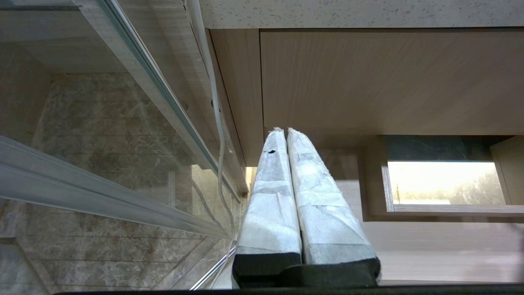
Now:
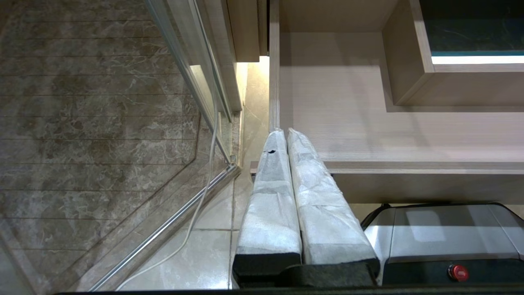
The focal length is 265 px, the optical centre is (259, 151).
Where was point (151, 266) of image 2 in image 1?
out of view
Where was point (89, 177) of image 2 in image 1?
[123, 249]
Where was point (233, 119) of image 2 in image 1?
[242, 200]
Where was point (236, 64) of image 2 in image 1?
[244, 167]
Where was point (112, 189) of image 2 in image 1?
[143, 260]
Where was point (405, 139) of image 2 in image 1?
[376, 246]
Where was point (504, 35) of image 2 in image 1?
[459, 151]
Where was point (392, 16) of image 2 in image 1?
[369, 147]
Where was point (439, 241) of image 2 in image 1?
out of view
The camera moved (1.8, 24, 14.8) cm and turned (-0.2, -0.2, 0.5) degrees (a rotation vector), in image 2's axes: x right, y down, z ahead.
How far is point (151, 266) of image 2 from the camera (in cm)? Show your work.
Same point in image 1: out of view, so can't triangulate
Depth ≈ 61.6 cm
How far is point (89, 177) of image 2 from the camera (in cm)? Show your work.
Same point in image 1: (123, 249)
Lens distortion: small
Corrected for the turn = (123, 249) rotated by (0.2, 0.2, -0.5) degrees = (125, 249)
Shift in y = 249 − 177 = 72 px
Pixels from centre = 249 − 151 = 98 px
Depth = (focal length × move down − pixels from centre × move ahead) / shift = (265 × 24 − 98 × 14.8) / 72 = (6360 − 1450.4) / 72 = 4909.6 / 72 = 68.2 cm
